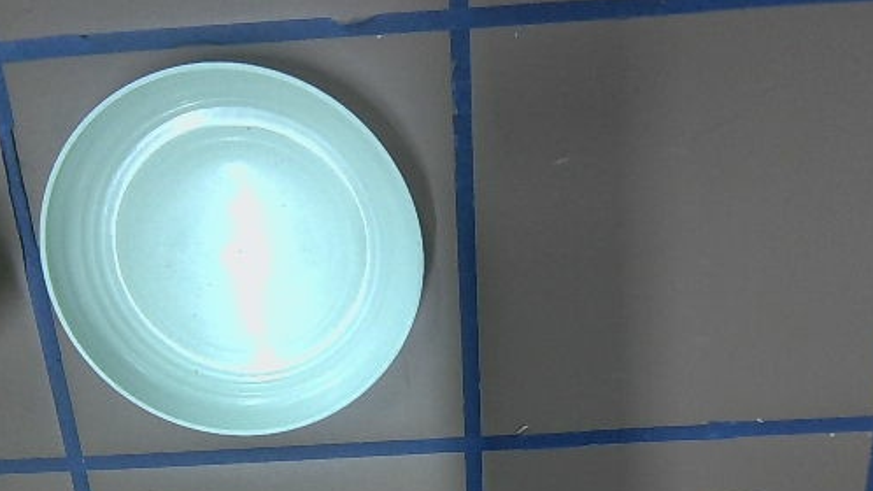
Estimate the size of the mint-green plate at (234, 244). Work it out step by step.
Real size ≈ 19.6 cm
Edges: (42, 249), (421, 249)
Size in the image = 421 - 42 = 379 px
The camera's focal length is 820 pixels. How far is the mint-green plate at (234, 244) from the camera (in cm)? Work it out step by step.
Distance from the camera = focal length · real size / size in the image = 820 · 19.6 / 379 = 42.4 cm
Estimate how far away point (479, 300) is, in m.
0.45
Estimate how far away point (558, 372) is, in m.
0.47
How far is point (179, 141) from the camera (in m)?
0.42
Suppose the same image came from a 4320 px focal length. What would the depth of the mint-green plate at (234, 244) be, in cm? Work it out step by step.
Distance from the camera = focal length · real size / size in the image = 4320 · 19.6 / 379 = 223.4 cm
